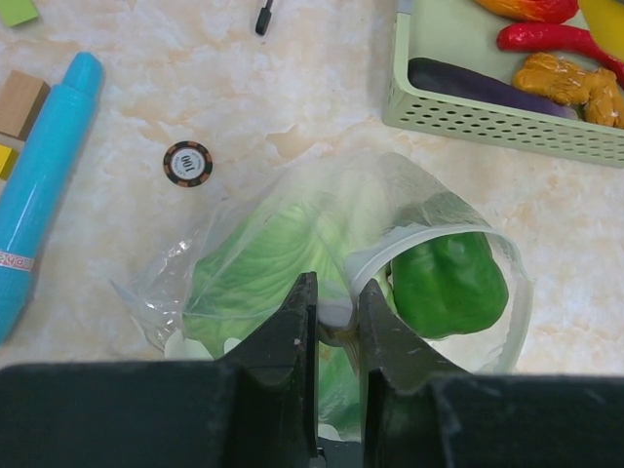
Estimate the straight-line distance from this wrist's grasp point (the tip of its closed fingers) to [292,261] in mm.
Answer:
101

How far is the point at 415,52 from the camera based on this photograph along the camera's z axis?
1.314 feet

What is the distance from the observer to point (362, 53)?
396 mm

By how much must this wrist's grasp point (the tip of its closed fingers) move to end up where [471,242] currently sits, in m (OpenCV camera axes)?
(0.078, -0.015, 0.077)

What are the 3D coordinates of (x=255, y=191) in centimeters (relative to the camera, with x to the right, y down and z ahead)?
(-4.7, -3.6, 36.5)

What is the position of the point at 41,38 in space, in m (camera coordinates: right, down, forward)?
(-0.225, -0.163, 0.362)

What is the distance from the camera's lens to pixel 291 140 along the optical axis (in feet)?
1.23

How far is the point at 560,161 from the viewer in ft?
1.33

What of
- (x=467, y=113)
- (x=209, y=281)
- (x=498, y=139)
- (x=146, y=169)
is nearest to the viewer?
(x=209, y=281)

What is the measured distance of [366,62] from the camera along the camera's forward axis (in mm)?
395

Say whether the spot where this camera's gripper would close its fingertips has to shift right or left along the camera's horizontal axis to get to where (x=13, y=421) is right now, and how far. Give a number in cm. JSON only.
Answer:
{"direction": "left", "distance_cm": 3.2}

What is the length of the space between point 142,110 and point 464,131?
0.28m

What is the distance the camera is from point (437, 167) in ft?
1.27

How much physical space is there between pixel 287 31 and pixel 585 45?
0.30m

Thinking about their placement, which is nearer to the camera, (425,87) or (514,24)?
(425,87)

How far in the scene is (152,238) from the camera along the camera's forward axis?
35.0cm

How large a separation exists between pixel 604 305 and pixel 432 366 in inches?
16.20

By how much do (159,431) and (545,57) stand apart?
1.552ft

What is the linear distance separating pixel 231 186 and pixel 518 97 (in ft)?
0.86

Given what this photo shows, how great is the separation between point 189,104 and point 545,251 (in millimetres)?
354

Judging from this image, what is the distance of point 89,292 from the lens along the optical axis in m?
0.34

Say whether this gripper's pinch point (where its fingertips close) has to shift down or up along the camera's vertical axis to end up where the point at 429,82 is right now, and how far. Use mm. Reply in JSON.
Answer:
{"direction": "up", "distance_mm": 147}

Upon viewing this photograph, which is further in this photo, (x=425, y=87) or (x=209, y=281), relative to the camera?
(x=425, y=87)

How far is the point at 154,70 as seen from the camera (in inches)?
14.56

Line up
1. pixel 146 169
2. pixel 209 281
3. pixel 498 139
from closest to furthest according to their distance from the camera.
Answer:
pixel 209 281
pixel 146 169
pixel 498 139

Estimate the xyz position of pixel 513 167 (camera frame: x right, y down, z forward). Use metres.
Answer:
(0.197, -0.065, 0.399)

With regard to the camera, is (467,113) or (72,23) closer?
(467,113)
